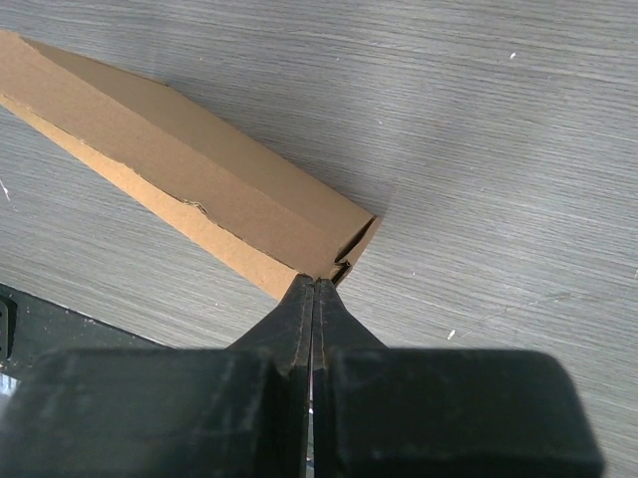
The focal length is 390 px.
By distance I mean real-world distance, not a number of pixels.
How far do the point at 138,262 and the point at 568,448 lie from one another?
0.367 meters

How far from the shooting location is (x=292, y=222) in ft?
0.536

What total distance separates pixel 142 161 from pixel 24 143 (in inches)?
10.80

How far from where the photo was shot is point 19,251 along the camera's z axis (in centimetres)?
38.2

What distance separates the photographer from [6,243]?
1.258 ft

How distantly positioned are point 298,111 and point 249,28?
0.228ft

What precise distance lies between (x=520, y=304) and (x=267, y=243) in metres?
0.204

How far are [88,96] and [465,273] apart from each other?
250 mm

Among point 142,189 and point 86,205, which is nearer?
point 142,189

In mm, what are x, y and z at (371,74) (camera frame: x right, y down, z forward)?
(35, -113, 268)

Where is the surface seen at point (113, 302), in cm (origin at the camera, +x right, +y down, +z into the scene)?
(-19.5, 6.0, 36.4)

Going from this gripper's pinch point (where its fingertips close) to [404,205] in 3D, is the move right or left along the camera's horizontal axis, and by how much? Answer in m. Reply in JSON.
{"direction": "right", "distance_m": 0.063}

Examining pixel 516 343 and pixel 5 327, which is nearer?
pixel 516 343

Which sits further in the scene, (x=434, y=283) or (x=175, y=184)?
(x=434, y=283)

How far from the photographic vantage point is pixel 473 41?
248 mm

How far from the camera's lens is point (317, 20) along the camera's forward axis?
0.884 feet

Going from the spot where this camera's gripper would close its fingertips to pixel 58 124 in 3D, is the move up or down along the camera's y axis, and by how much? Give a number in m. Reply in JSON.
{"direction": "up", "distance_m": 0.068}

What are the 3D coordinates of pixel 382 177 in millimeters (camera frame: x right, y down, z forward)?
(44, -44, 280)

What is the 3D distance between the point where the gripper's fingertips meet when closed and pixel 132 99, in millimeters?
140

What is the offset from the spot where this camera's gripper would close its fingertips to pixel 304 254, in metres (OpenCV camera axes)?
(-0.004, -0.012, 0.005)

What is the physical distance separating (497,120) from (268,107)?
16.0cm

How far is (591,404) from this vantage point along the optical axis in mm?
274

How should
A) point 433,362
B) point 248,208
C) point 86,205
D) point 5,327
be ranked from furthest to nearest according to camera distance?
point 5,327, point 86,205, point 248,208, point 433,362

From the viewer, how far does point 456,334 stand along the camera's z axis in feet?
0.947

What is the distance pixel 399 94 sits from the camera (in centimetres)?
26.6

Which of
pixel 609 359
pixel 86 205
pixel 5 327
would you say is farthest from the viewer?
pixel 5 327

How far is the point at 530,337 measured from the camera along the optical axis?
276mm
